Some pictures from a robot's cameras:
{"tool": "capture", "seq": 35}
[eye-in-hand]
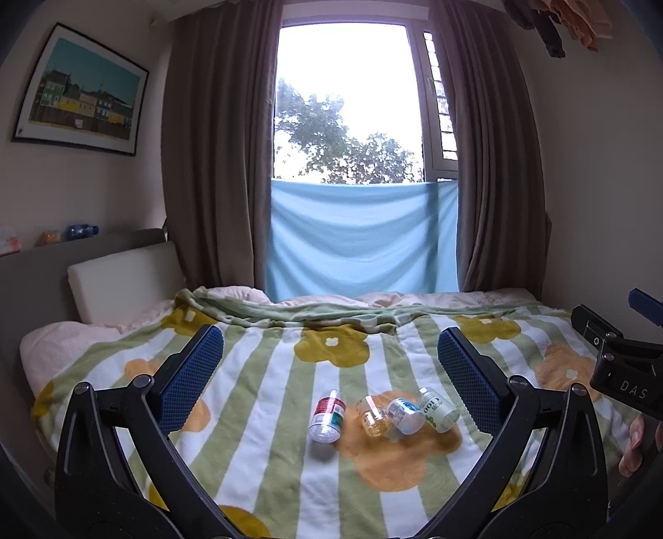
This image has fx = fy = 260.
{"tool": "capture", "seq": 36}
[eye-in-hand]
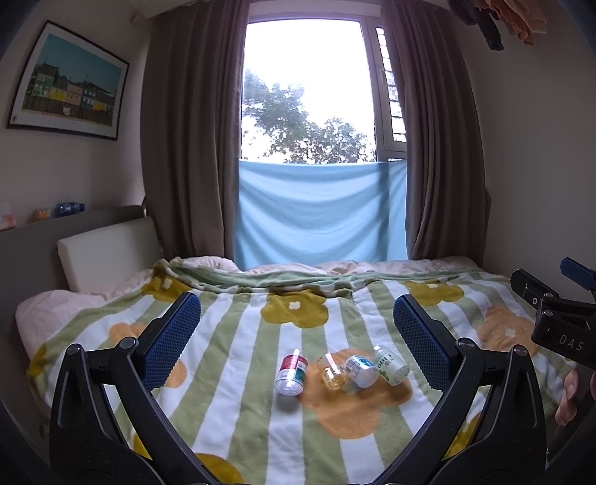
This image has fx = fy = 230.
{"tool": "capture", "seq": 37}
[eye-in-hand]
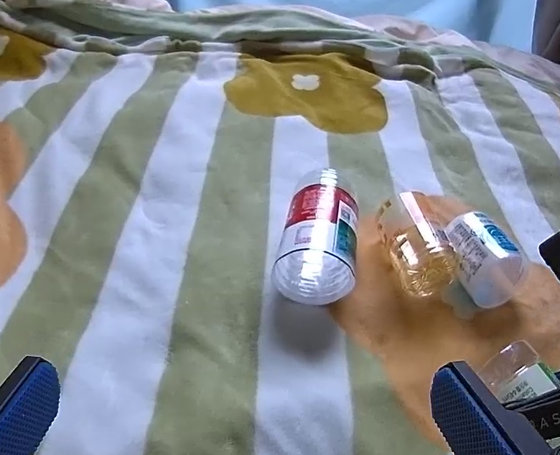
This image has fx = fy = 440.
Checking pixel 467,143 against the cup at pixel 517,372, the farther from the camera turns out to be pixel 467,143.
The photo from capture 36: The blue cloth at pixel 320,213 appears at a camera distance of 137 centimetres.
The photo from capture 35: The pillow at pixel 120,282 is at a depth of 75 centimetres.
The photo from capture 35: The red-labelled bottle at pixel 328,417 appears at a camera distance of 43 centimetres.
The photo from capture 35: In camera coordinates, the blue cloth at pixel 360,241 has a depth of 137 centimetres.
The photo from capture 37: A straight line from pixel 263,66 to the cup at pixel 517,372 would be 59 centimetres long.
